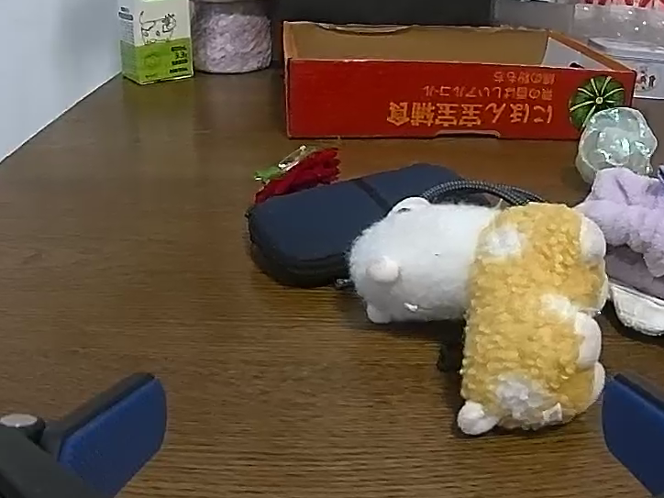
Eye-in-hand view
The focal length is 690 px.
The physical width of the yellow plush toy comes out to 2 inches.
A string stretched from the red cardboard box at pixel column 355, row 81 to the yellow plush toy at pixel column 538, row 284 would measure 14 inches.
Checking the yellow plush toy against the red cardboard box, the farther from the camera turns out to be the red cardboard box.
